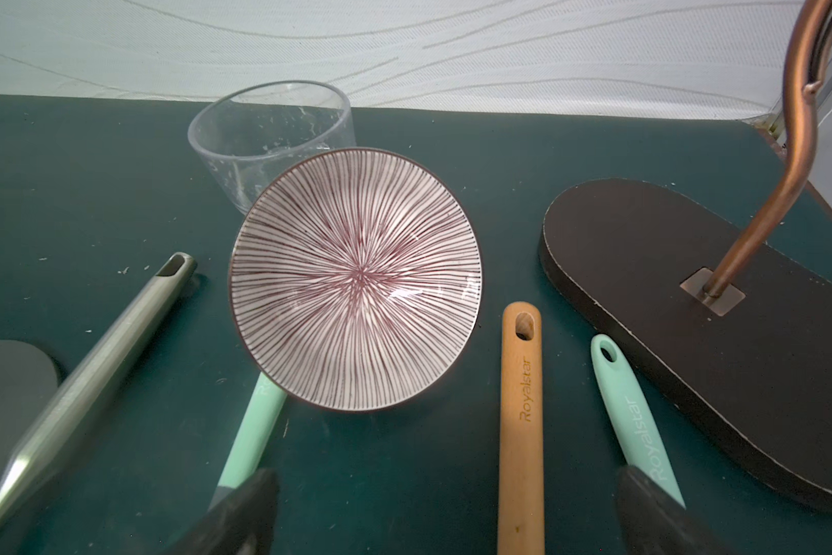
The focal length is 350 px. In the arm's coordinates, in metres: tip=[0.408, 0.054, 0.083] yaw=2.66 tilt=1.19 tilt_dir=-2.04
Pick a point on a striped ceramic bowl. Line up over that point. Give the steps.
Striped ceramic bowl: pixel (356, 279)
Going straight down, the gripper lands at: (446, 536)
Error right in the picture ≈ -0.046 m
Error up in the picture ≈ 0.096 m
Picture right, in the arm's axes = (cos(yaw), sin(yaw)) = (cos(2.66), sin(2.66)) = (-0.886, 0.463)
Picture up, in the arm's axes = (-sin(yaw), cos(yaw)) = (-0.463, -0.886)
Move = error right · picture right + error up · picture up = -0.046 · (-0.886, 0.463) + 0.096 · (-0.463, -0.886) = (-0.004, -0.106) m
Goal = tip + move = (0.408, 0.054) + (-0.004, -0.106) = (0.404, -0.052) m
Length of the move = √((-0.004)² + (-0.106)²) = 0.106 m
Lined up before moving (within 0.02 m)? 0.106 ≥ 0.02, so no
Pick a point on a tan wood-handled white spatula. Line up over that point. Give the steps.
Tan wood-handled white spatula: pixel (523, 418)
Going straight down, the gripper lands at: (446, 536)
Error right in the picture ≈ 0.036 m
Error up in the picture ≈ 0.041 m
Picture right, in the arm's axes = (cos(yaw), sin(yaw)) = (cos(2.66), sin(2.66)) = (-0.886, 0.463)
Picture up, in the arm's axes = (-sin(yaw), cos(yaw)) = (-0.463, -0.886)
Move = error right · picture right + error up · picture up = 0.036 · (-0.886, 0.463) + 0.041 · (-0.463, -0.886) = (-0.051, -0.020) m
Goal = tip + move = (0.408, 0.054) + (-0.051, -0.020) = (0.357, 0.034) m
Length of the move = √((-0.051)² + (-0.020)²) = 0.055 m
Lined up before moving (within 0.02 m)? 0.055 ≥ 0.02, so no
